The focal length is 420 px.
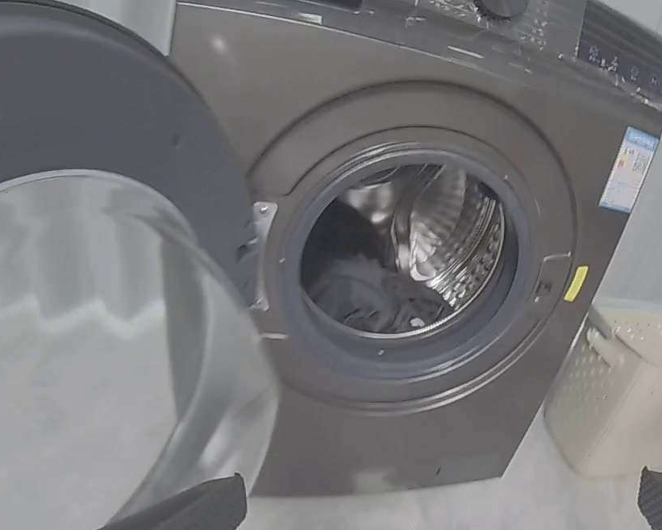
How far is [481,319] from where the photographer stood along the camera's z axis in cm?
57.9

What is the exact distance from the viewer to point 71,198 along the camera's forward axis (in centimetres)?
22.3

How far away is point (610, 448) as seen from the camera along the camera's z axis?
2.311 ft

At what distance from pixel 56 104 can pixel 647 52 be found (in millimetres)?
577

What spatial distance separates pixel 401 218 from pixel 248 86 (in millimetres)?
447

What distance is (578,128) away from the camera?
42.5cm

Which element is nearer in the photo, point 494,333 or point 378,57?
point 378,57

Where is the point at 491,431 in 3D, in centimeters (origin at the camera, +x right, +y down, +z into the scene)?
(26.9, 29.5, 66.1)

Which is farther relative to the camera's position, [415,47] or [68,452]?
[68,452]

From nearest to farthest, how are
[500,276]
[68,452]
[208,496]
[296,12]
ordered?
1. [208,496]
2. [296,12]
3. [500,276]
4. [68,452]

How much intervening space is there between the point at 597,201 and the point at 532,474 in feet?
2.067

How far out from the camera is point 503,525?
0.660 meters

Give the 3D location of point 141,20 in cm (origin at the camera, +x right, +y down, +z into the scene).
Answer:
(-40.8, -49.0, 78.0)

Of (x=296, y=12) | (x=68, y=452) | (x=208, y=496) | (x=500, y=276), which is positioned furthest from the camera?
(x=68, y=452)

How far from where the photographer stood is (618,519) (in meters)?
0.652

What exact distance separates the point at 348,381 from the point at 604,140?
18.43 inches

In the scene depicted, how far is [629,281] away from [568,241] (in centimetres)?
105.5

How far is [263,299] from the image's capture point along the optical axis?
509 millimetres

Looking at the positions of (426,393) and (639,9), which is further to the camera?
(639,9)

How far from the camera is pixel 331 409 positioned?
1.952ft

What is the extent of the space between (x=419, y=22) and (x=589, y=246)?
37.4 centimetres

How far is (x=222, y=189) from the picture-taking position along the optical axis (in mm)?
347

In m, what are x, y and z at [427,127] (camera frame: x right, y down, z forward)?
(0.099, -0.149, 0.429)
